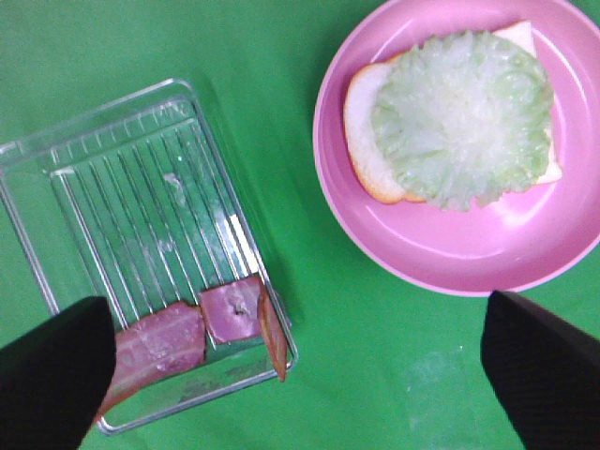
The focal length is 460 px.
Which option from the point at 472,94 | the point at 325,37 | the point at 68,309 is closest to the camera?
the point at 68,309

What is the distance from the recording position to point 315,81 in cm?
32.9

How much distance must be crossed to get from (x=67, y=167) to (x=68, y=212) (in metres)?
0.03

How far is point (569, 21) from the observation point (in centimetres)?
30.0

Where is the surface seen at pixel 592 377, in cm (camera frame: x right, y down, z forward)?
(5.1, 3.0, 8.2)

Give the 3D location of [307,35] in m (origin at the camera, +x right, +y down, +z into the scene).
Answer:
(0.007, -0.119, 0.328)

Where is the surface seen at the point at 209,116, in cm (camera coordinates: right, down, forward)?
(-6.3, -6.3, 33.1)

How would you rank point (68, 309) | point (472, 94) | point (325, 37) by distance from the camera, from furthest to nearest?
point (325, 37) → point (472, 94) → point (68, 309)

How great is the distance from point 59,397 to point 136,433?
0.29 m

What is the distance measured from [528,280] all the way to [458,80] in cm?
13.7

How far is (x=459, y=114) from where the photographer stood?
0.989ft

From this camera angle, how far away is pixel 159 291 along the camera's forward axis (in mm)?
335

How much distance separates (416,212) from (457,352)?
0.352 ft

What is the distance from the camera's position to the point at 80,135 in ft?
1.08

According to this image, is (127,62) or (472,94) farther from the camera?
(127,62)

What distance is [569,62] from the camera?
1.032ft

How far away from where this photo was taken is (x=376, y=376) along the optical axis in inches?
13.35

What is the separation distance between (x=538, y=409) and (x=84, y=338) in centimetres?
9.9

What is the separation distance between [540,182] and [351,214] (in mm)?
124

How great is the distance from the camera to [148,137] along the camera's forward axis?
0.33 metres

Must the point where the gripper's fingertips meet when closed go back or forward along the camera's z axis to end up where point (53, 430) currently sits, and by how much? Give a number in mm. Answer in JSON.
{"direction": "back", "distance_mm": 28}

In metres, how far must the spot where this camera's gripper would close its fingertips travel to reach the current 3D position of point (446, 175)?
0.21

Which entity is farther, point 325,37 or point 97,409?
point 325,37

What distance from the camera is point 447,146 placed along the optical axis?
0.30 m

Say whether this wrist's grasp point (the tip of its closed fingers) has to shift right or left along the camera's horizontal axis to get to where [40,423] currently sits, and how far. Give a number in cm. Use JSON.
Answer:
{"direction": "left", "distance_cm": 4.9}

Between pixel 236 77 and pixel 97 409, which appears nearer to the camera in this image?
pixel 97 409

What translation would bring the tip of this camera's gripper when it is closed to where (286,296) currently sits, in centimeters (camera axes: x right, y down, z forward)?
(-0.9, 3.6, 21.6)
